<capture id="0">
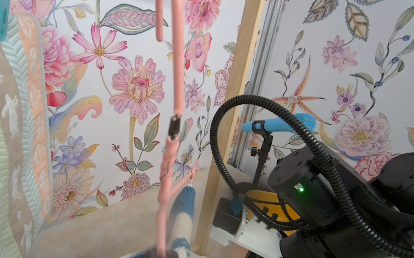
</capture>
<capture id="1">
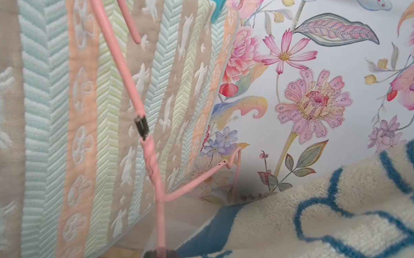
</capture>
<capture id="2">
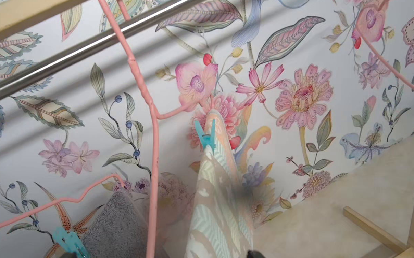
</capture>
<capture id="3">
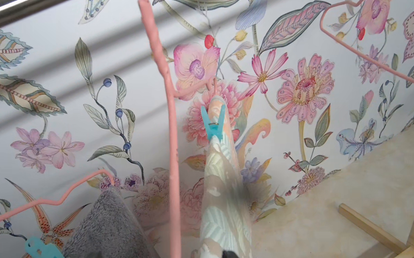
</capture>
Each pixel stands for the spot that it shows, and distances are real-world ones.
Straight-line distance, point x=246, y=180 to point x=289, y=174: 12.8 cm.
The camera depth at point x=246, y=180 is 54.4 cm.
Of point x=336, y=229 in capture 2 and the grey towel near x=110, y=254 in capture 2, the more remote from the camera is point x=336, y=229 in capture 2.
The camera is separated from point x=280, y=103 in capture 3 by 50.9 cm.
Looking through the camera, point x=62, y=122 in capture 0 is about 39.9 cm away.
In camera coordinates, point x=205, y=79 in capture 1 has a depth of 32.5 cm.
